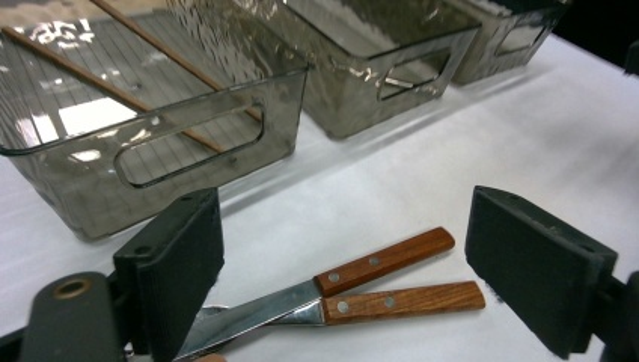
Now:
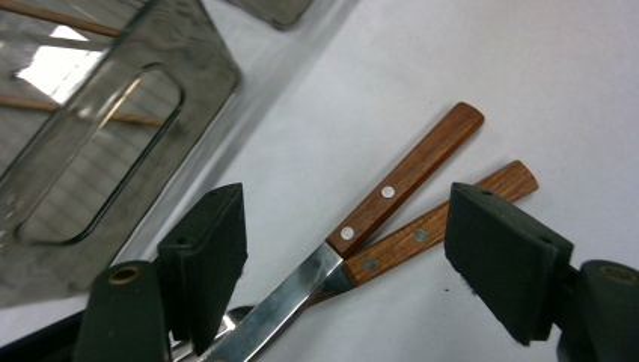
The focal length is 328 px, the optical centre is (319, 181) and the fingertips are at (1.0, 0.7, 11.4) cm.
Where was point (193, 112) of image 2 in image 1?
[249, 156]
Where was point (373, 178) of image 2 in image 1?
[364, 252]
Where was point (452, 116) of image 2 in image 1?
[433, 233]
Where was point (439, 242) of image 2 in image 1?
[402, 313]
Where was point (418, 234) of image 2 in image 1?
[387, 301]
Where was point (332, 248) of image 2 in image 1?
[316, 284]
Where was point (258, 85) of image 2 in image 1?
[302, 162]
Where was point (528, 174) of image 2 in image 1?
[479, 291]
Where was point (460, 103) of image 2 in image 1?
[440, 227]
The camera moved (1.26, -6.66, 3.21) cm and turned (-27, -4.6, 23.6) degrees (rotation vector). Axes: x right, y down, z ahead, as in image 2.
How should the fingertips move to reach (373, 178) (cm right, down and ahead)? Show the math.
Match in image 1: (364, 252)
Lens distortion: small
Without the rotation = (364, 252) rotated by (27, 4.6, -23.6) degrees = (385, 68)
Disparity in y = 68 - 178 = -110 px
Pixels from centre = 68 - 181 = -113 px
Depth = (focal length · move down - pixels from centre · move ahead) / disparity = (328 · (-6.66) - (-113) · 3.21) / (-110) = (-2184.48 - (-362.73)) / (-110) = -1821.75 / (-110) = 16.6 cm
Right of the camera = (x - centre x) · depth / focal length = (373 - 319) · 16.6 / 328 = 2.7 cm
Down from the camera = (y - centre y) · depth / focal length = (178 - 181) · 16.6 / 328 = -0.2 cm
Offset = (right, down, depth) - fingertips = (2.7, -0.2, 16.6) - (1.0, 0.7, 11.4) = (1.7, -0.9, 5.2) cm
If I closed now, would that point be between the fingertips? no
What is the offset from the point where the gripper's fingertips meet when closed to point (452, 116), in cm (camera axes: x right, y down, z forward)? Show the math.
Match in image 1: (433, 233)
Lens distortion: small
Without the rotation = (433, 233) rotated by (27, 4.6, -23.6) degrees = (452, 15)
Disparity in y = 15 - 116 = -101 px
Pixels from centre = 15 - 181 = -166 px
Depth = (focal length · move down - pixels from centre · move ahead) / disparity = (328 · (-6.66) - (-166) · 3.21) / (-101) = (-2184.48 - (-532.86)) / (-101) = -1651.62 / (-101) = 16.4 cm
Right of the camera = (x - centre x) · depth / focal length = (452 - 319) · 16.4 / 328 = 6.6 cm
Down from the camera = (y - centre y) · depth / focal length = (116 - 181) · 16.4 / 328 = -3.2 cm
Offset = (right, down, depth) - fingertips = (6.6, -3.2, 16.4) - (1.0, 0.7, 11.4) = (5.6, -3.9, 5.0) cm
If I closed now, would that point be between the fingertips? no
